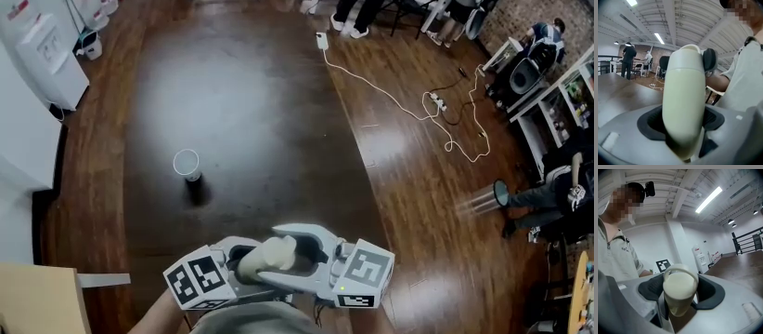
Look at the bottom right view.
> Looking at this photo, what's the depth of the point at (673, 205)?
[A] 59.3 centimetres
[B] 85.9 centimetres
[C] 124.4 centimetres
C
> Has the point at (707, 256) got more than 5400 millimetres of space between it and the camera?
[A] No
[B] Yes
A
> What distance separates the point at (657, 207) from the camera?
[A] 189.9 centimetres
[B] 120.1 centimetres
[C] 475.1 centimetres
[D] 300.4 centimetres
B
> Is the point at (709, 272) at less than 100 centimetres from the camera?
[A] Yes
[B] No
A
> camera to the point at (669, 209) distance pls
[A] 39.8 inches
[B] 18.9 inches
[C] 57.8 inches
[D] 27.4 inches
C
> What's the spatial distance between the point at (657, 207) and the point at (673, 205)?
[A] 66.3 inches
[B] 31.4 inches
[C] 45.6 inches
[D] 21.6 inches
D
